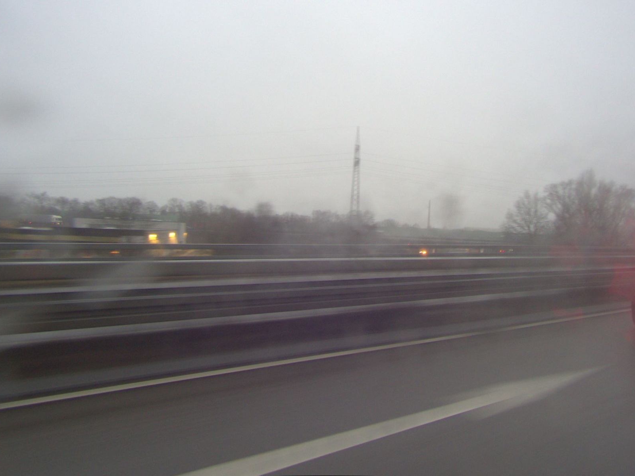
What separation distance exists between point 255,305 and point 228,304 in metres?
0.40

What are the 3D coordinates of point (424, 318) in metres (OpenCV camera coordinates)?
(1.89, 1.35, 6.80)

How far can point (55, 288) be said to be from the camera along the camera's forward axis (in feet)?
16.2

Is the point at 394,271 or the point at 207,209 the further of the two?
the point at 207,209

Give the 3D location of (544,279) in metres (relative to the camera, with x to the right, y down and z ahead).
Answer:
(5.37, 0.93, 9.08)

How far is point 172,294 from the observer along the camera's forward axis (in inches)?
211

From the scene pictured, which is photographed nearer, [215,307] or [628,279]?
[215,307]

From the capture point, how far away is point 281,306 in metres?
5.84

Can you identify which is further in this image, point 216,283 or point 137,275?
point 216,283

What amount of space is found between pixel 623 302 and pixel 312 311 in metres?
5.03

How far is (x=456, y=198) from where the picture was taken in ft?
89.9

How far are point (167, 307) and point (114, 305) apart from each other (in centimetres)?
59

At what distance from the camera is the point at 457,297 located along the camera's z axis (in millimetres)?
8196

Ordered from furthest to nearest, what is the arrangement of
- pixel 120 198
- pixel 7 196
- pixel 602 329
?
pixel 7 196
pixel 120 198
pixel 602 329

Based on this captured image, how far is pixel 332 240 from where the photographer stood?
1773 cm

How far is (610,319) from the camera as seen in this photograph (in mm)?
5933

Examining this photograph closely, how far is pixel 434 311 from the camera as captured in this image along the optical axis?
7072 mm

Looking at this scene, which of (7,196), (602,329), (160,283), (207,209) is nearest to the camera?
(160,283)

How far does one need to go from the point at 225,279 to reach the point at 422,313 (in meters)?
3.47

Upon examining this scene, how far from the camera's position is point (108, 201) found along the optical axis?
3821 centimetres

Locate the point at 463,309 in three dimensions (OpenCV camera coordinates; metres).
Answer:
(2.83, 1.32, 7.45)

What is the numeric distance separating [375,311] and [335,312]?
129 centimetres

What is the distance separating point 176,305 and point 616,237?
649cm
